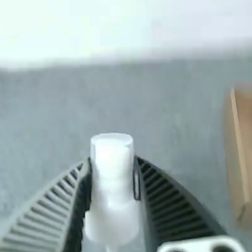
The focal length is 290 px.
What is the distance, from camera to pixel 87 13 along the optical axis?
0.435 metres

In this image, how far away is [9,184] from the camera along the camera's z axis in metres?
0.365

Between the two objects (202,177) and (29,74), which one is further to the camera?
(29,74)

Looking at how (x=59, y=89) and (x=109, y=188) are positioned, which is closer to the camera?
(x=109, y=188)

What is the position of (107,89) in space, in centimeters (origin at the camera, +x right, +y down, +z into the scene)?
(-2.9, -5.9, 46.2)

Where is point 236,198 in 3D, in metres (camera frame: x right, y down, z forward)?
(0.119, 0.078, 0.312)

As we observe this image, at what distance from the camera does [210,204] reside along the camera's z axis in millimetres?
332

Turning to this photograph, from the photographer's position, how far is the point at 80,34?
46.2cm

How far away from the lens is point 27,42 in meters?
0.468

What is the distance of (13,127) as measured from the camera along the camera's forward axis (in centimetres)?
42.3

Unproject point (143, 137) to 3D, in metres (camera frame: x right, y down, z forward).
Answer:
(0.024, 0.015, 0.398)

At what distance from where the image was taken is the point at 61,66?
50.2 centimetres

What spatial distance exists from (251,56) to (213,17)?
101mm

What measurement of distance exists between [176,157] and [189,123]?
2.42 inches

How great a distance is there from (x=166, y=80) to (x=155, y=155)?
0.144 m

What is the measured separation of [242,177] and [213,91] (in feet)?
0.605

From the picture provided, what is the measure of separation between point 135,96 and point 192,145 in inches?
4.72

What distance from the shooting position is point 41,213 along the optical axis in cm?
9.0

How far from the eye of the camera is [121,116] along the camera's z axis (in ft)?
1.390

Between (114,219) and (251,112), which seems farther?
(251,112)

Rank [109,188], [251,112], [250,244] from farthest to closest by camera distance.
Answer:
[251,112], [250,244], [109,188]

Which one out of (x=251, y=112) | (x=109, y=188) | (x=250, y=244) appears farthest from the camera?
(x=251, y=112)

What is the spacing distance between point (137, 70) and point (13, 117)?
21.1cm
